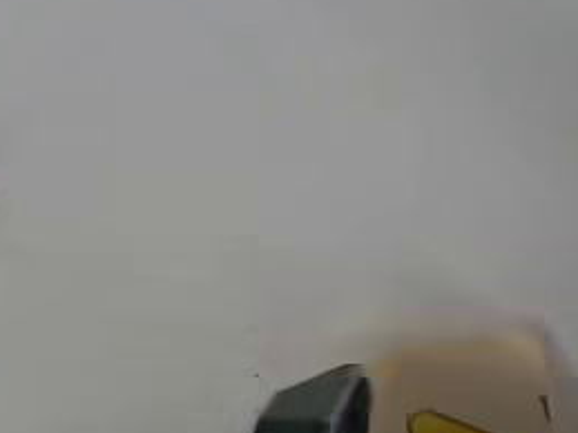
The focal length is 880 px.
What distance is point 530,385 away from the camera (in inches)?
4.51

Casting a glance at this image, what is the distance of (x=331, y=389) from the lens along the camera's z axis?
9.1 cm

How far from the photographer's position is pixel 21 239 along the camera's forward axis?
0.470 feet

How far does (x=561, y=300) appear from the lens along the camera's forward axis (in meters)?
0.120

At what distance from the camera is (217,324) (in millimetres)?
129

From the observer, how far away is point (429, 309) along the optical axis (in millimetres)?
123

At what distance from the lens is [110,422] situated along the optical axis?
124mm

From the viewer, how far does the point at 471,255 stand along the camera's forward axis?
126 mm

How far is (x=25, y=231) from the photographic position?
5.67 inches
